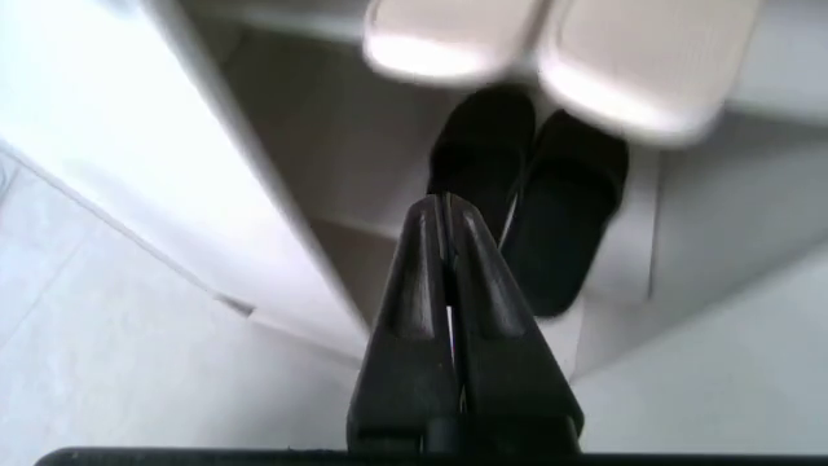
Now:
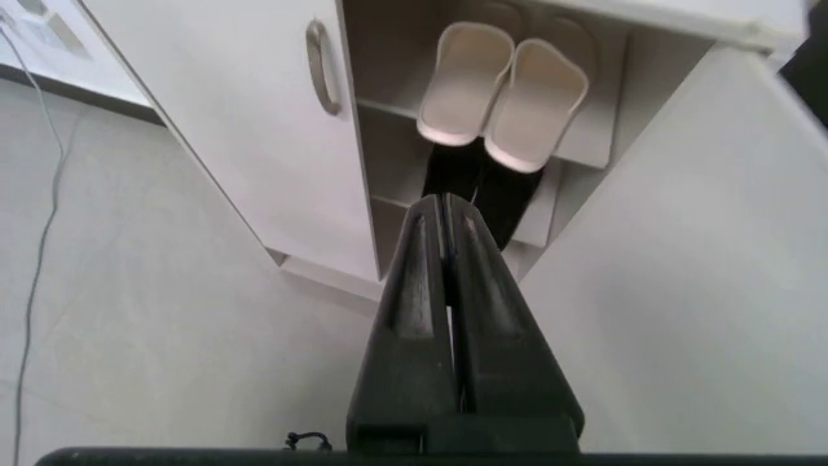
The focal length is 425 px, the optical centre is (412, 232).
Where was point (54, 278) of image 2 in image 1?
out of view
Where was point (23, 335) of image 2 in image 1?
out of view
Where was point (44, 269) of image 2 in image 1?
out of view
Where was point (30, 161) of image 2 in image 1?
out of view
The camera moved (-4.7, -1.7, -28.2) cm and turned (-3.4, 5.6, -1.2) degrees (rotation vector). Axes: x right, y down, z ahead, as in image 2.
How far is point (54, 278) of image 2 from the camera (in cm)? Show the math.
Match in image 1: out of view, so can't triangulate
Estimated depth: about 105.4 cm
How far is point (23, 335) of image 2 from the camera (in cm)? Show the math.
Match in image 1: out of view, so can't triangulate
Estimated depth: about 102.6 cm
